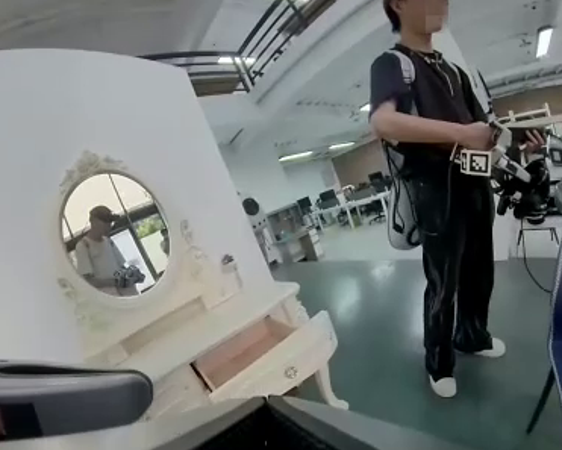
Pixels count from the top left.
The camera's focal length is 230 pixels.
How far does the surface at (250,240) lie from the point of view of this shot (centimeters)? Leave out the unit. 122.8
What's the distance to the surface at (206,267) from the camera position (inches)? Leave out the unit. 40.7
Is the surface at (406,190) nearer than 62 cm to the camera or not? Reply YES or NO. NO
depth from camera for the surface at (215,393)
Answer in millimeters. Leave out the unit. 406
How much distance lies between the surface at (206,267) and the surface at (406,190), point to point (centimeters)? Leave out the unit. 93.5
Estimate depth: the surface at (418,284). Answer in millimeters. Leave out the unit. 1981
